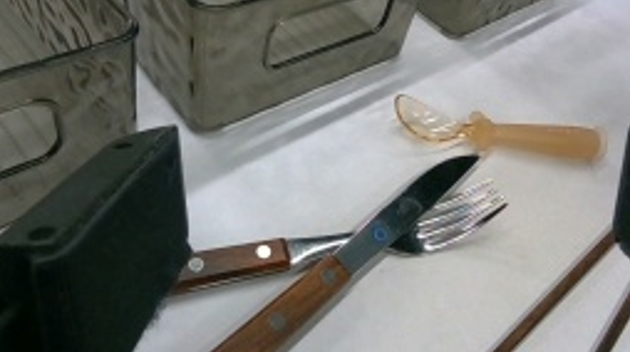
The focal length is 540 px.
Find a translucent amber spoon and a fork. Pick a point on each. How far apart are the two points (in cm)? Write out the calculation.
Translucent amber spoon: pixel (554, 140), depth ≈ 30.4 cm
Fork: pixel (266, 256), depth ≈ 21.6 cm
Offset across the image ≈ 15.4 cm
Depth offset = 30.4 - 21.6 = 8.8 cm
Total distance = √(offset across the image² + depth offset²) = √(15.4² + 8.8²) = 17.7 cm
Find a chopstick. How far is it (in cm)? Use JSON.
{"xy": [601, 246], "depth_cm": 27.1}
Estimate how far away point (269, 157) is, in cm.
26.4
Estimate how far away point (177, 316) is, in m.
0.199
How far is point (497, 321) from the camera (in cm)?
22.8
